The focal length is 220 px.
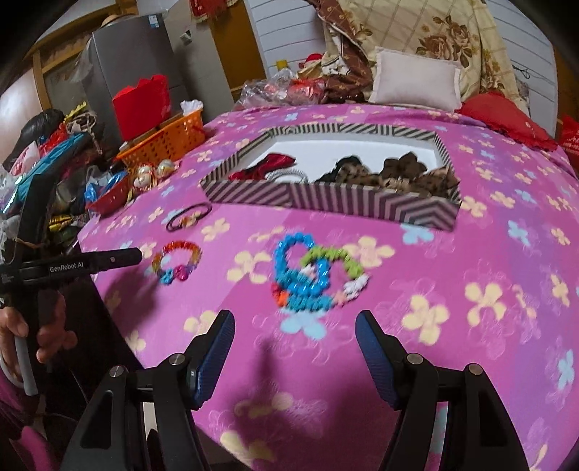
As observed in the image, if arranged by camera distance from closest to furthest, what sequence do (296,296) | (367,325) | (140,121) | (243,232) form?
(367,325) < (296,296) < (243,232) < (140,121)

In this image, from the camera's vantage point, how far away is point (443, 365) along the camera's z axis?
113 millimetres

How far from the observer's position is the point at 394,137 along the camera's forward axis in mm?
324

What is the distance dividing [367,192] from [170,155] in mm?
628

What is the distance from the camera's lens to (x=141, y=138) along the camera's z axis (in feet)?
1.524

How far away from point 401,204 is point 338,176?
0.235 ft

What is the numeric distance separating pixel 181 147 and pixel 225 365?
685 mm

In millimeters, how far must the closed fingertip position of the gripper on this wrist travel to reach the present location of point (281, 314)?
44

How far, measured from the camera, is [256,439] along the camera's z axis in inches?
4.26

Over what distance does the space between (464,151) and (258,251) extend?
0.420 m

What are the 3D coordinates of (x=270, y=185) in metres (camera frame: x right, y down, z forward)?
(-0.024, -0.081, 0.243)

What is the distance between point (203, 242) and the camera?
0.258 m

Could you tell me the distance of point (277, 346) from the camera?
0.502ft

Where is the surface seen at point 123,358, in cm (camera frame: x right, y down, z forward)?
(-17.7, 10.6, 16.8)

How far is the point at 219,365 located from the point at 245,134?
0.640 meters

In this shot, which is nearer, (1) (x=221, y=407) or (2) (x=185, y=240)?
(1) (x=221, y=407)

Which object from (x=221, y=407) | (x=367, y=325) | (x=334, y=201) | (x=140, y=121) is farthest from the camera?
(x=140, y=121)

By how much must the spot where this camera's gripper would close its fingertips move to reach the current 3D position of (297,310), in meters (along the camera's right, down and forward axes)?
(0.003, 0.005, 0.041)

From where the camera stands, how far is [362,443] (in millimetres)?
95

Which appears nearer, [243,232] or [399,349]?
[399,349]

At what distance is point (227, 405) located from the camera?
128mm

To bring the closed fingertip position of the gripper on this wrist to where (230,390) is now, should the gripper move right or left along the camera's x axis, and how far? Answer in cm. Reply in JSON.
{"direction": "left", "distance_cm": 4.4}

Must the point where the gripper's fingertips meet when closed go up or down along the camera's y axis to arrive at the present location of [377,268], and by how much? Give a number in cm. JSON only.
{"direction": "up", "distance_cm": 2.7}

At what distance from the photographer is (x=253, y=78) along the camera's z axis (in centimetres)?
110.9

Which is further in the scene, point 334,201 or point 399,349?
point 334,201

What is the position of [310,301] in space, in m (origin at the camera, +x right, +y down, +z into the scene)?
(0.015, 0.034, 0.167)

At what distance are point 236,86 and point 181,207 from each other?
4.637ft
